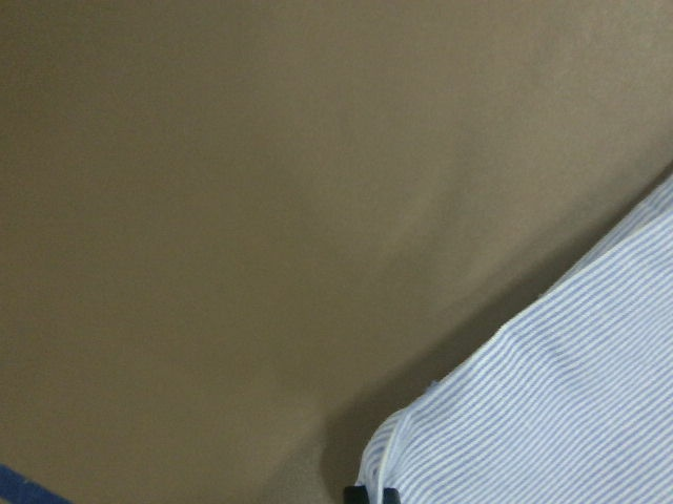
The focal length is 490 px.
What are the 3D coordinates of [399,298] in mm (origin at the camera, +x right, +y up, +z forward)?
(21, -15, 167)

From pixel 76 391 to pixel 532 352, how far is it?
14.8 cm

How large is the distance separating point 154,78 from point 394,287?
0.103 m

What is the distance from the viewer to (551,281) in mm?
172

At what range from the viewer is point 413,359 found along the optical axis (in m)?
0.169

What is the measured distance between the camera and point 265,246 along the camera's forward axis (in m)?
0.162

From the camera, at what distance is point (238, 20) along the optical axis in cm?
15.7

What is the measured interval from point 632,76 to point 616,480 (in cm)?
13.9

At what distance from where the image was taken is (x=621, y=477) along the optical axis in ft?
0.531

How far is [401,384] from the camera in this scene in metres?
0.169

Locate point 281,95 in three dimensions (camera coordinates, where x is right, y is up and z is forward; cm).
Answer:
(-1.8, 5.2, 15.9)

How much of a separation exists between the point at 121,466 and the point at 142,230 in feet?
0.258

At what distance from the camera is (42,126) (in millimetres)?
153

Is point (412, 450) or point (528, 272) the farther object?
point (528, 272)

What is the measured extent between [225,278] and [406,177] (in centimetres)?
6.9

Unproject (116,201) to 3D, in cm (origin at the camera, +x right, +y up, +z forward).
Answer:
(-7.0, 1.7, 15.6)

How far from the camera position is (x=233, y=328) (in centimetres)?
16.2

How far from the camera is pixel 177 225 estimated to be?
159mm

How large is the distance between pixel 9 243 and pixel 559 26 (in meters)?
0.195
